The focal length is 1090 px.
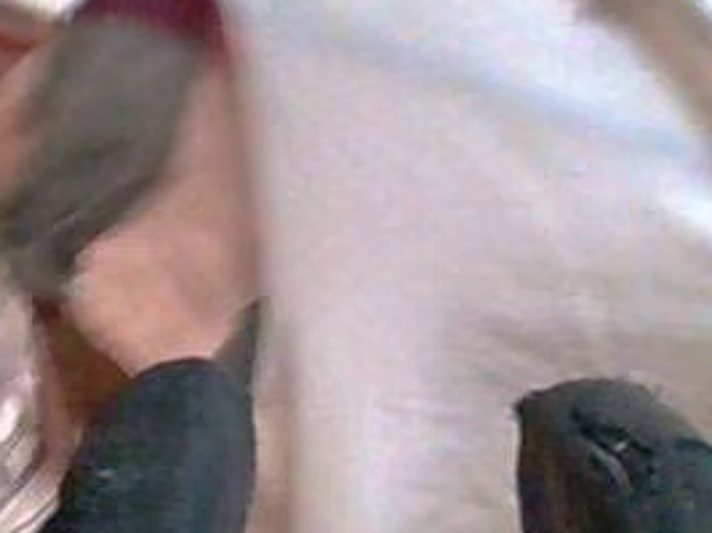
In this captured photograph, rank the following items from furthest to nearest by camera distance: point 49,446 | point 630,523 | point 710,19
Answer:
point 49,446, point 710,19, point 630,523

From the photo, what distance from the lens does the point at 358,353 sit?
0.305 m

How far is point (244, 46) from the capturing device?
0.285 meters

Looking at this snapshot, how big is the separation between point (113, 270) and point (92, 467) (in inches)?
9.89

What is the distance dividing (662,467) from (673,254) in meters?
0.194

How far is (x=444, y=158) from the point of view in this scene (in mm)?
282

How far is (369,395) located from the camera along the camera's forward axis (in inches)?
12.02

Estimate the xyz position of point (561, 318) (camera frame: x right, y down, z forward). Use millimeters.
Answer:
(52, 14, 280)

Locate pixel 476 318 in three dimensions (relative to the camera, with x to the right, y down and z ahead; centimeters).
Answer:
(3.2, 1.4, 29.1)

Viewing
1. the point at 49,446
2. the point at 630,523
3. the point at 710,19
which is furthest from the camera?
the point at 49,446

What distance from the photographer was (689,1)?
240 mm

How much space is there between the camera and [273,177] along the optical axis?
298 millimetres

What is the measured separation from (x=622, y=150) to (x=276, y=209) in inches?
3.69

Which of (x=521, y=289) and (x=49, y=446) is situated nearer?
(x=521, y=289)

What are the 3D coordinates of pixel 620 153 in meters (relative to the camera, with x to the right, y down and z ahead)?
(0.063, -0.027, 0.264)

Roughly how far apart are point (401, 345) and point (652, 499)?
22.8 centimetres

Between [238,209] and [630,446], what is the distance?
23.3cm

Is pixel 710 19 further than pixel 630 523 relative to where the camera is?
Yes

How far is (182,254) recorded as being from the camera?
31.7 centimetres

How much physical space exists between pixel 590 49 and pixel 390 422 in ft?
0.372

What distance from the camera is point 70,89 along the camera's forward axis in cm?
30.0

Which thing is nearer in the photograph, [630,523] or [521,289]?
[630,523]

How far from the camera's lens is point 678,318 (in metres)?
0.265
